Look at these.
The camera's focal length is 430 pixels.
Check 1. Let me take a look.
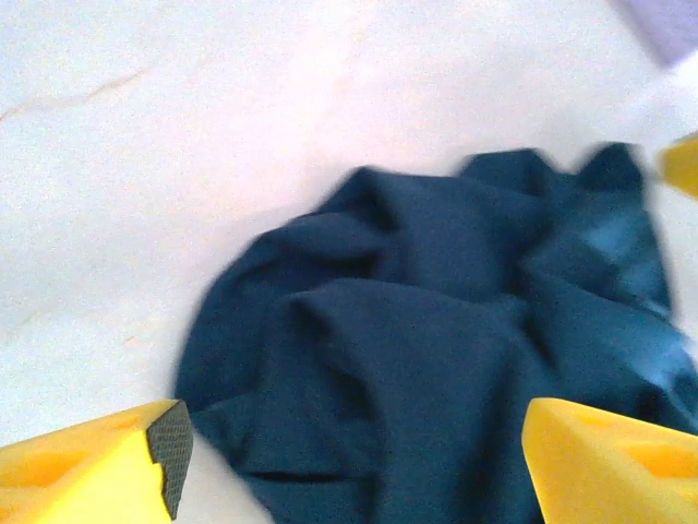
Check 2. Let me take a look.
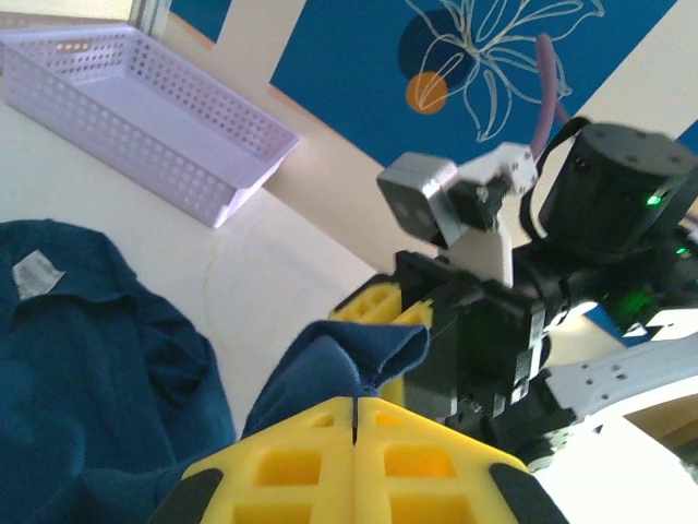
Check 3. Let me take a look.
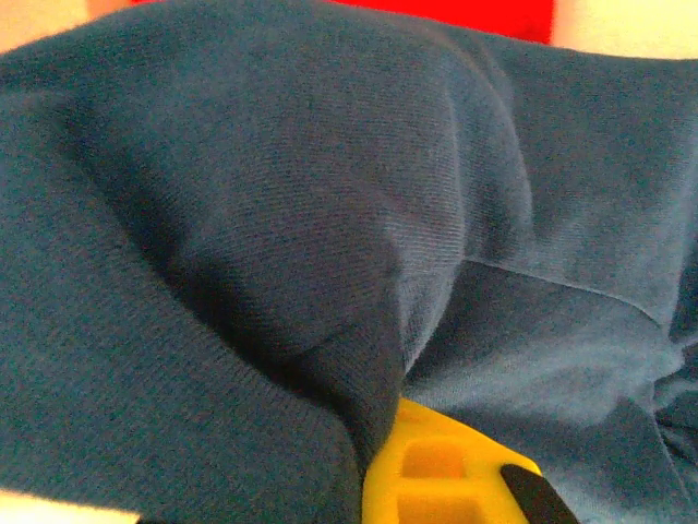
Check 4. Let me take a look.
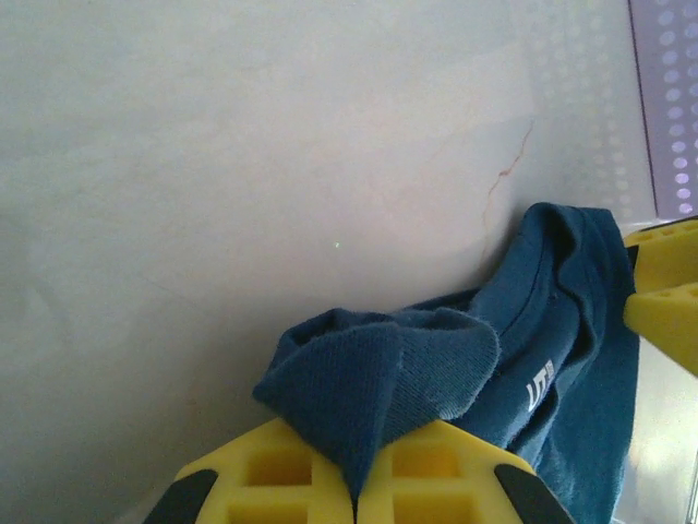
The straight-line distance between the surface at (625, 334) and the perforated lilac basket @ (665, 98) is 24.8 centimeters.
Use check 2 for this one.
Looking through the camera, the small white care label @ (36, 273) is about 39.3 centimeters away.
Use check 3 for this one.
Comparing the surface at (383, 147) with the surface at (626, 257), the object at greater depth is the surface at (626, 257).
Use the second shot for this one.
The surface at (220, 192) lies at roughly 53.7 centimeters from the camera.
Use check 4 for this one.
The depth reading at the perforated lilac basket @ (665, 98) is 34.9 centimeters.
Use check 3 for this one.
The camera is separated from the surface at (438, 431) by 7.4 centimeters.
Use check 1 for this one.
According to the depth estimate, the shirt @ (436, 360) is 16.5 centimeters from the camera.
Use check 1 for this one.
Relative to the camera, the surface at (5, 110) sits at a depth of 20.8 centimeters.
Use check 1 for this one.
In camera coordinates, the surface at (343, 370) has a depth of 17.1 centimeters.
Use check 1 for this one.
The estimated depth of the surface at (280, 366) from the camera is 17.9 centimeters.
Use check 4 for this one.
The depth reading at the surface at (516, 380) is 13.8 centimeters.
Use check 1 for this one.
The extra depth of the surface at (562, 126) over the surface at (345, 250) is 12.9 centimeters.
